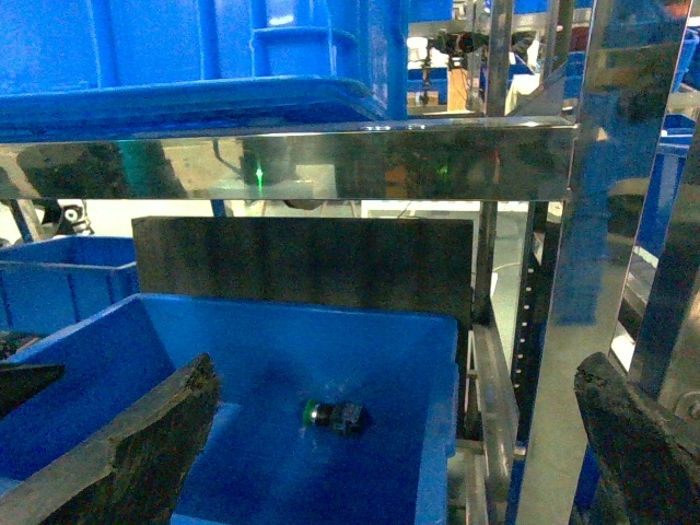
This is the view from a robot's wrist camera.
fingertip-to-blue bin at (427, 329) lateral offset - Right by 2.8 inches
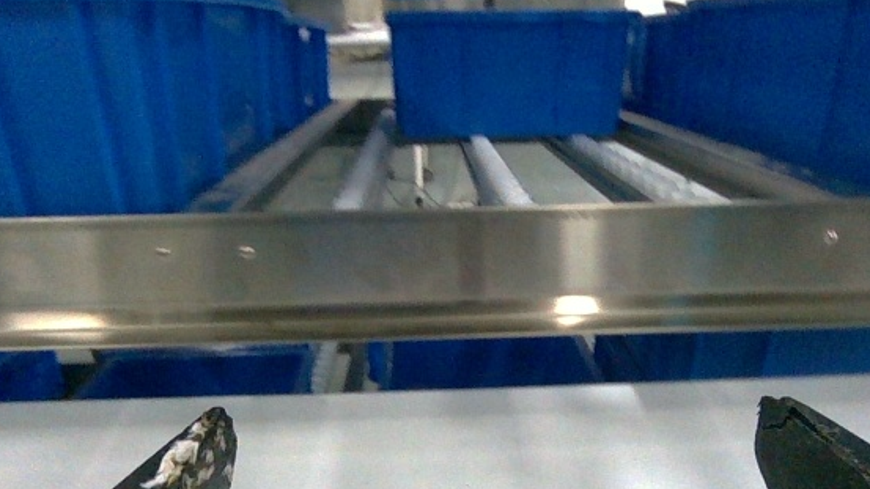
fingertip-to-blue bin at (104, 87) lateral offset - Left by 8.8 inches
